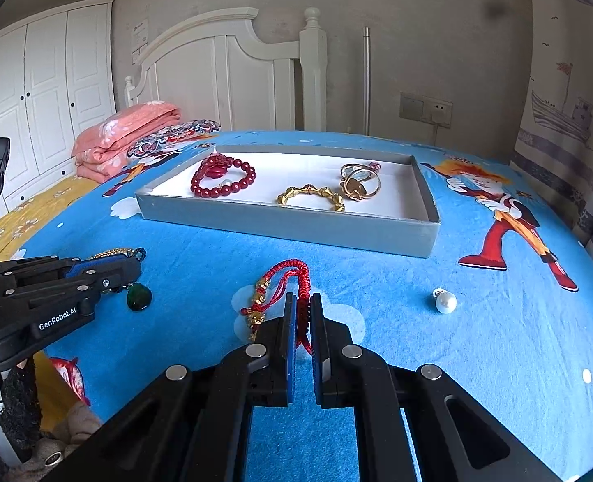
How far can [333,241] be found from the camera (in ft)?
0.65

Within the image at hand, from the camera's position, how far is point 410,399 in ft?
0.20

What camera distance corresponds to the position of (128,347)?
12.5cm

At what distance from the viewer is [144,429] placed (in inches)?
1.76

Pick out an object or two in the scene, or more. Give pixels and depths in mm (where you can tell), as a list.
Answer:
- curtain [566, 91]
- red cord bracelet [287, 272]
- green pendant [139, 297]: 150 mm
- loose pearl [446, 302]: 135 mm

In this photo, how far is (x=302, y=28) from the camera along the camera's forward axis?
700 millimetres

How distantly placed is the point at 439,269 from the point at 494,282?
0.05 meters

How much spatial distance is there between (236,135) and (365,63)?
0.47 metres

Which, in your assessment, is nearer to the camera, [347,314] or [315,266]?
[347,314]

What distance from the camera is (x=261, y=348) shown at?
0.253ft

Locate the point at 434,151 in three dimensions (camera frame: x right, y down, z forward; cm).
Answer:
(28.2, -18.4, 44.3)

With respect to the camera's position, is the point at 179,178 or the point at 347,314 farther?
the point at 179,178

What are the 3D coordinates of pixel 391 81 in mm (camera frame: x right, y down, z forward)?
(310, -526, 676)

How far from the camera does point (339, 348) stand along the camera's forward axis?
79 mm

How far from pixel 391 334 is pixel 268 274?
0.09m

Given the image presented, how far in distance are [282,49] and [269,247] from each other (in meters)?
0.89

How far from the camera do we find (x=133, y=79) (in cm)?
131.1

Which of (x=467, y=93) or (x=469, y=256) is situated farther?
(x=467, y=93)
